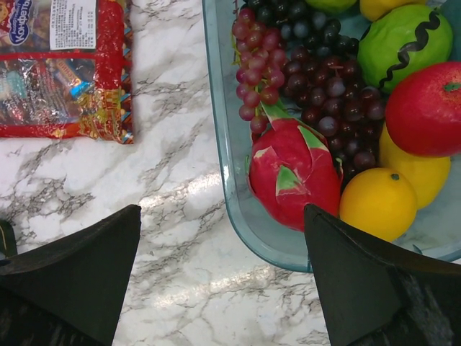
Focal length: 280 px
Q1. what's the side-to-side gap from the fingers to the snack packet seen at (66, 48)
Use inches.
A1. left 8.0 in

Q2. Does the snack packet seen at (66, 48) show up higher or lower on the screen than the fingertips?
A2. higher

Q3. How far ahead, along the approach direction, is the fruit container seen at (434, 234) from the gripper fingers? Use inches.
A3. 2.9 in

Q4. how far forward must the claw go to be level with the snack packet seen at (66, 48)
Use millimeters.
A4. 274 mm

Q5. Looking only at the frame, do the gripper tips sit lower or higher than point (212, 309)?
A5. higher

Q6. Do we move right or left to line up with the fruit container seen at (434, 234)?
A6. right

